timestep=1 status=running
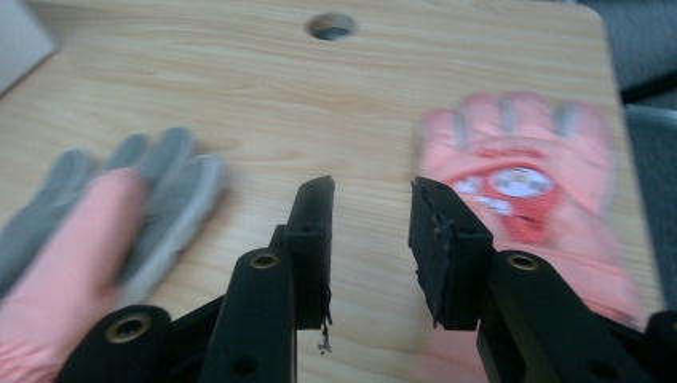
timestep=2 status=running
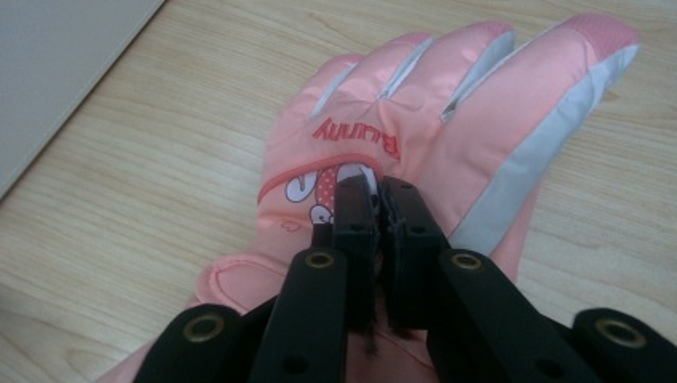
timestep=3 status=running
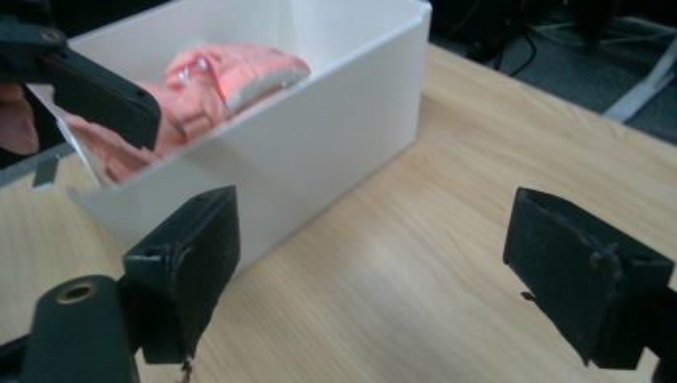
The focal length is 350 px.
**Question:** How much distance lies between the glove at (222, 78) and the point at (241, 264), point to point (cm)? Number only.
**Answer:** 15.9

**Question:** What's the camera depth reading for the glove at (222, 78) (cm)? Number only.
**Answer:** 29.5

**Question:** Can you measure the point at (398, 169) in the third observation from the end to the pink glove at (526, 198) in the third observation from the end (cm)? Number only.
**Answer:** 8.8

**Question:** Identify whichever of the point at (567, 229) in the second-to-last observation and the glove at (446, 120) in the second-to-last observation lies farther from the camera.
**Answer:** point at (567, 229) in the second-to-last observation

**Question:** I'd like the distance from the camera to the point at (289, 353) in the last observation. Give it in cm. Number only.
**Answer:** 26.0

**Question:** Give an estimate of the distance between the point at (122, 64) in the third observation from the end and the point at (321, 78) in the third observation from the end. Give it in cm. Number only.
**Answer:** 19.7

